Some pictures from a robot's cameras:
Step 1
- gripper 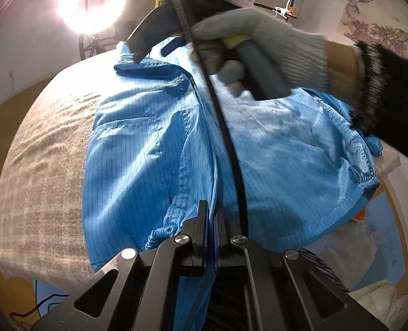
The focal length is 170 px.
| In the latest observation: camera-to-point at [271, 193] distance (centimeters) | 16.6 |
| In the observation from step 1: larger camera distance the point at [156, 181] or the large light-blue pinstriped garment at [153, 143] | large light-blue pinstriped garment at [153, 143] |
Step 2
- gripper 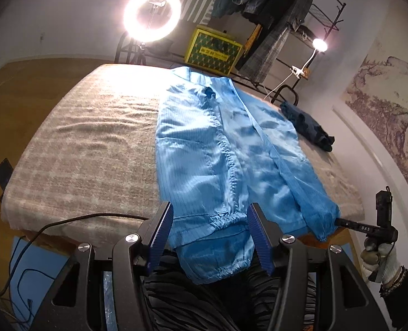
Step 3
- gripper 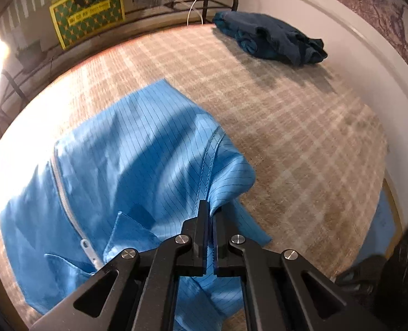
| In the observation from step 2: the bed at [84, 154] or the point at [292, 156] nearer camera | bed at [84, 154] |
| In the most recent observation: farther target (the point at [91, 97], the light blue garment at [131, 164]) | point at [91, 97] |
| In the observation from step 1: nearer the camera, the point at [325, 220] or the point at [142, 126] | point at [325, 220] |
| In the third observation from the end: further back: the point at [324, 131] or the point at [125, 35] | point at [125, 35] |
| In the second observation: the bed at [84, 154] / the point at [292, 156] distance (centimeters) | 51.1 |
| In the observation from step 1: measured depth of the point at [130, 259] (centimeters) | 6.3 |
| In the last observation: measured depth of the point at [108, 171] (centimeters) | 12.8 |
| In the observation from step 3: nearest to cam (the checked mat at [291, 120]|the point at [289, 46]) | checked mat at [291, 120] |
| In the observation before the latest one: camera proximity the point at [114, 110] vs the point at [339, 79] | point at [114, 110] |
